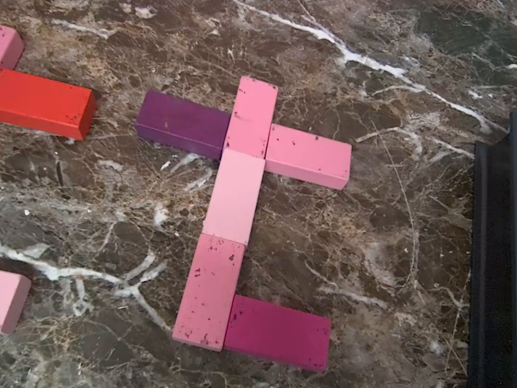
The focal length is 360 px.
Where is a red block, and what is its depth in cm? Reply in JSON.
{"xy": [49, 105], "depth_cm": 23.1}
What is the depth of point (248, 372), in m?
0.213
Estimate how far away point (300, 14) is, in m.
0.316
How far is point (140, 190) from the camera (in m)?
0.238
